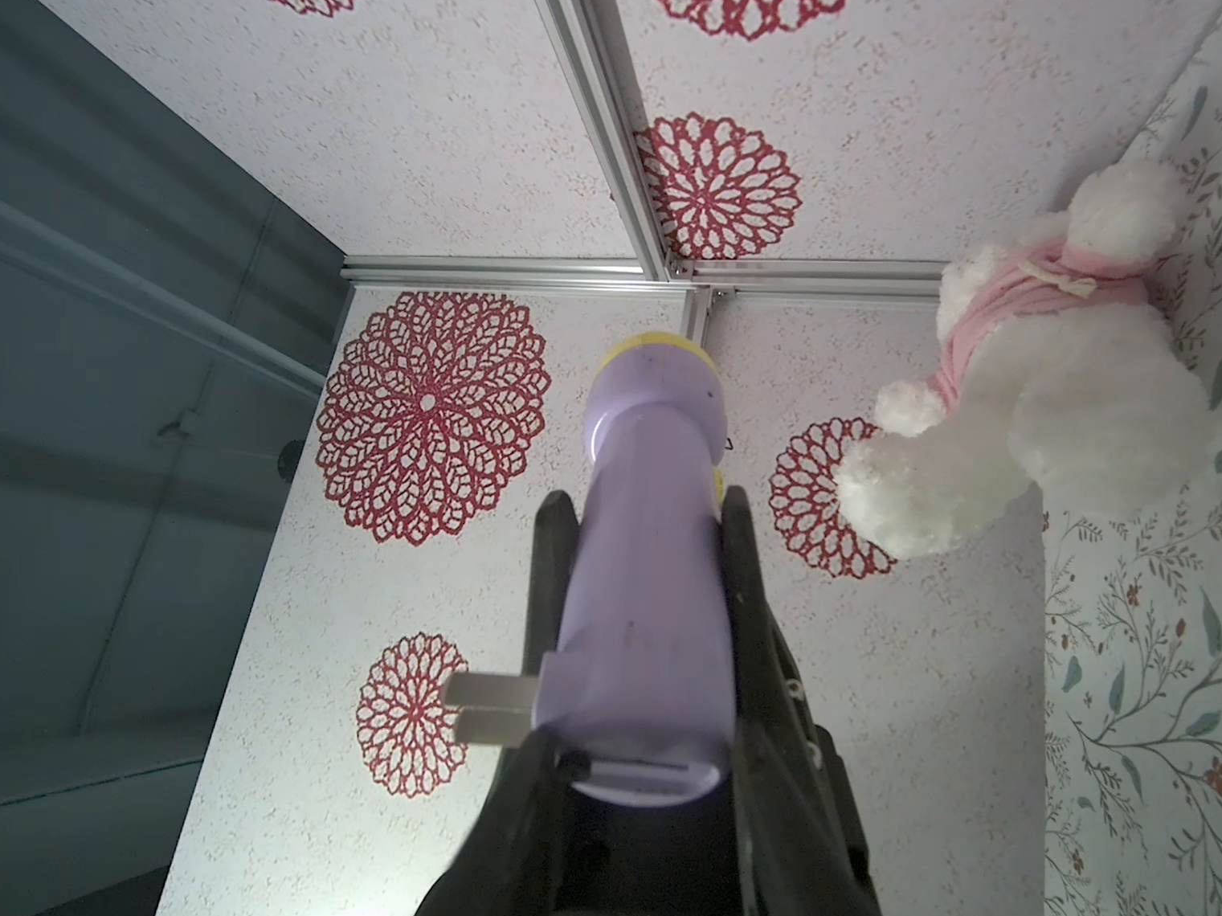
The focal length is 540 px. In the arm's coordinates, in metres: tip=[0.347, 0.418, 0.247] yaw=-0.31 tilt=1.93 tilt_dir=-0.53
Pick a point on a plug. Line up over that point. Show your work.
Plug: at (485, 709)
Spot straight below the gripper: (659, 766)
Gap right in the picture ≈ -0.004 m
Gap up in the picture ≈ -0.003 m
Picture right, in the arm's axes = (cos(yaw), sin(yaw)) = (cos(-0.31), sin(-0.31)) = (0.952, -0.305)
Picture up, in the arm's axes = (-sin(yaw), cos(yaw)) = (0.305, 0.952)
Move = gap right × picture right + gap up × picture up = -0.004 × (0.952, -0.305) + (-0.003) × (0.305, 0.952) = (-0.005, -0.002) m
Target = tip + move = (0.347, 0.418) + (-0.005, -0.002) = (0.342, 0.416) m
Distance to move = √((-0.005)² + (-0.002)²) = 0.005 m
Lined up before moving (within 0.02 m)? 0.005 < 0.02, so yes
